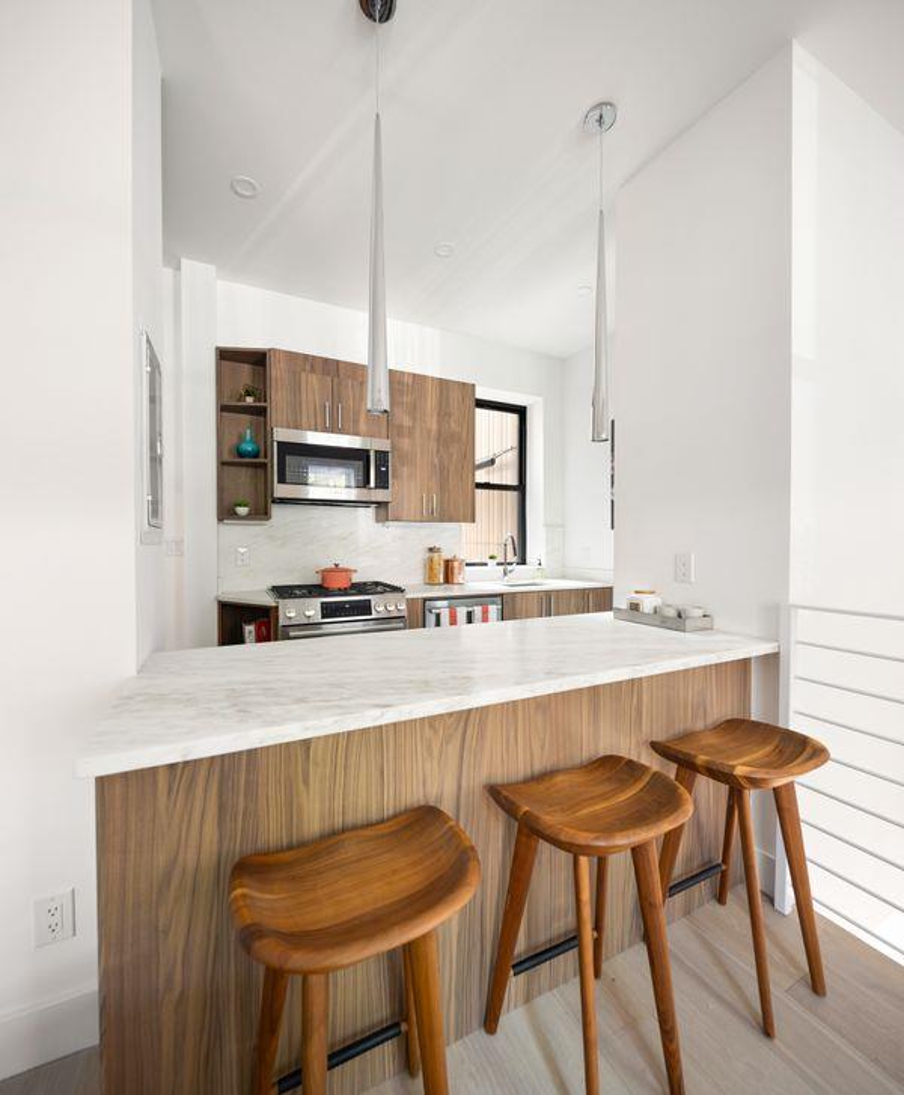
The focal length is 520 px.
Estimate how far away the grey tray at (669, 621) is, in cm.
189.2
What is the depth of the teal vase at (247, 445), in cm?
320.1
